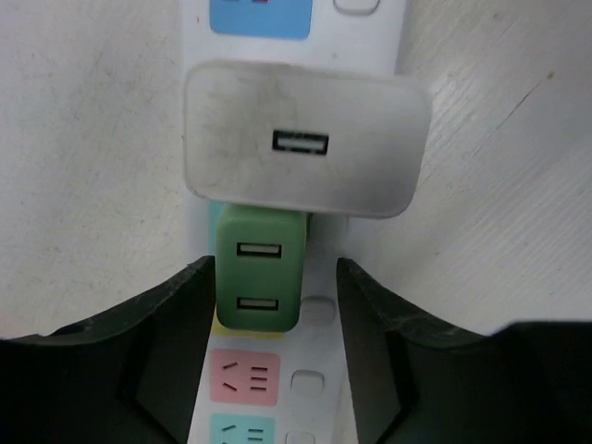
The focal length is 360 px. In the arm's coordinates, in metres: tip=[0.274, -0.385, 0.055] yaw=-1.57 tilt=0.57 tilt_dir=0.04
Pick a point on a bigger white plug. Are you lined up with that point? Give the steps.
Bigger white plug: pixel (305, 139)
Where the gripper would land: (275, 266)
Error right in the picture ~ 0.011 m
Error up in the picture ~ 0.055 m
Picture right, in the arm's axes = (cos(yaw), sin(yaw)) = (cos(-1.57), sin(-1.57)) = (0.001, -1.000)
Picture up, in the arm's axes = (-sin(yaw), cos(yaw)) = (1.000, 0.001)
Move = error right * picture right + error up * picture up = 0.011 * (0.001, -1.000) + 0.055 * (1.000, 0.001) = (0.055, -0.011) m
Target = tip + move = (0.274, -0.385) + (0.055, -0.011) = (0.329, -0.396) m
Distance to move = sqrt(0.055**2 + (-0.011)**2) = 0.056 m
Lined up (within 0.02 m)? 0.056 >= 0.02, so no
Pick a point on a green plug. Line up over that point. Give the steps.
Green plug: pixel (261, 268)
Where the gripper would land: (275, 266)
Error right in the picture ~ -0.001 m
Error up in the picture ~ 0.018 m
Picture right, in the arm's axes = (cos(yaw), sin(yaw)) = (cos(-1.57), sin(-1.57)) = (0.001, -1.000)
Picture up, in the arm's axes = (-sin(yaw), cos(yaw)) = (1.000, 0.001)
Move = error right * picture right + error up * picture up = -0.001 * (0.001, -1.000) + 0.018 * (1.000, 0.001) = (0.018, 0.001) m
Target = tip + move = (0.274, -0.385) + (0.018, 0.001) = (0.292, -0.384) m
Distance to move = sqrt(0.018**2 + 0.001**2) = 0.018 m
Lined up already (within 0.02 m)? 0.018 < 0.02, so yes
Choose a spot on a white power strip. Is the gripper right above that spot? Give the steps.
White power strip: pixel (324, 379)
Where the gripper would land: (275, 266)
Error right in the picture ~ 0.023 m
Error up in the picture ~ -0.065 m
Picture right, in the arm's axes = (cos(yaw), sin(yaw)) = (cos(-1.57), sin(-1.57)) = (0.001, -1.000)
Picture up, in the arm's axes = (-sin(yaw), cos(yaw)) = (1.000, 0.001)
Move = error right * picture right + error up * picture up = 0.023 * (0.001, -1.000) + (-0.065) * (1.000, 0.001) = (-0.065, -0.023) m
Target = tip + move = (0.274, -0.385) + (-0.065, -0.023) = (0.209, -0.408) m
Distance to move = sqrt((-0.065)**2 + (-0.023)**2) = 0.069 m
Lined up (within 0.02 m)? 0.069 >= 0.02, so no
